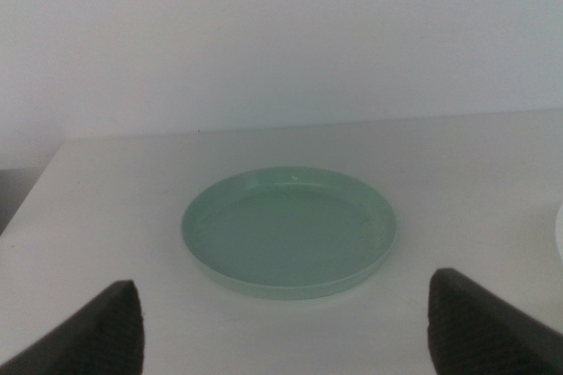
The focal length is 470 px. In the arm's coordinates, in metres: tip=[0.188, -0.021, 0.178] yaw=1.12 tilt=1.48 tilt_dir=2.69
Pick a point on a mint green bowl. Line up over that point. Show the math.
Mint green bowl: at (290, 231)
Going straight down, the gripper lands: below the image
Offset right in the image ≈ 0.011 m
Offset up in the image ≈ 0.263 m
Image right, in the arm's axes = (cos(yaw), sin(yaw)) = (cos(1.12), sin(1.12)) = (0.436, 0.900)
Image up, in the arm's axes = (-sin(yaw), cos(yaw)) = (-0.900, 0.436)
Move = offset right * image right + offset up * image up = 0.011 * (0.436, 0.900) + 0.263 * (-0.900, 0.436) = (-0.232, 0.125) m
New position = tip + move = (0.188, -0.021) + (-0.232, 0.125) = (-0.044, 0.104) m
Distance to move = sqrt((-0.232)^2 + 0.125^2) = 0.264 m
Lined up already (within 0.02 m)? 0.264 >= 0.02, so no
